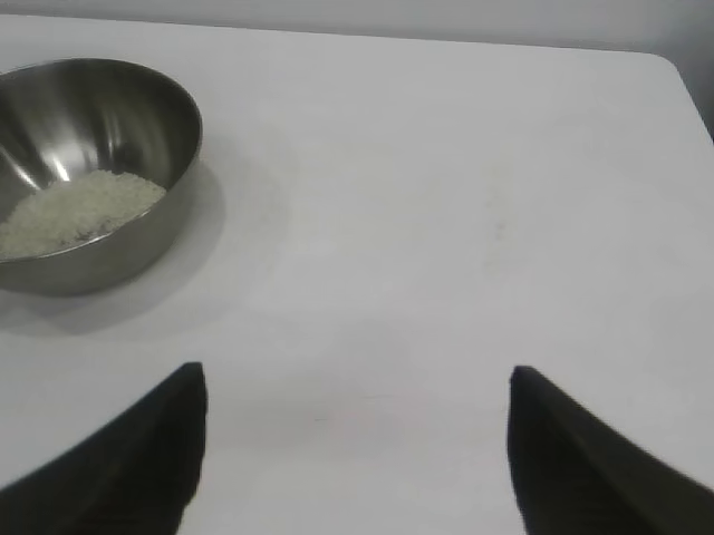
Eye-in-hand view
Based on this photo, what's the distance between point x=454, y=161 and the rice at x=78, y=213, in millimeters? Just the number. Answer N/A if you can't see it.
315

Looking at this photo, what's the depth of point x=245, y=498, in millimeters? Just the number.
316

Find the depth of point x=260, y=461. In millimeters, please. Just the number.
330

